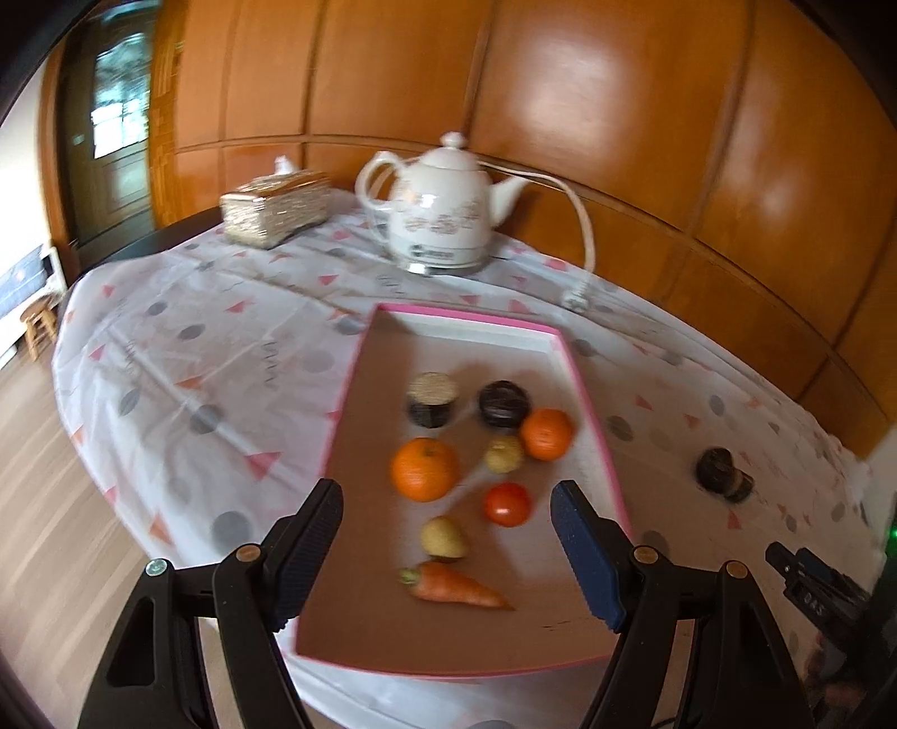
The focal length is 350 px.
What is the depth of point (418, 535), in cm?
19.5
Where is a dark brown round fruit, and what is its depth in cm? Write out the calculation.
Location: (503, 401)
Edge pixels: (478, 404), (530, 404)
Span in pixels = 530 - 478 = 52 px
Real span ≈ 4.1 cm
Depth = focal length · real span / span in pixels = 350 · 4.1 / 52 = 27.6 cm
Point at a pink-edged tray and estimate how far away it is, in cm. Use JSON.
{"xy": [363, 621], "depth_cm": 15.1}
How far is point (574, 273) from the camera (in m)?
0.490
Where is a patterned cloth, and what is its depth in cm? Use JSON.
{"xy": [200, 363], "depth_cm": 26.7}
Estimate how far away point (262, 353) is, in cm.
29.1
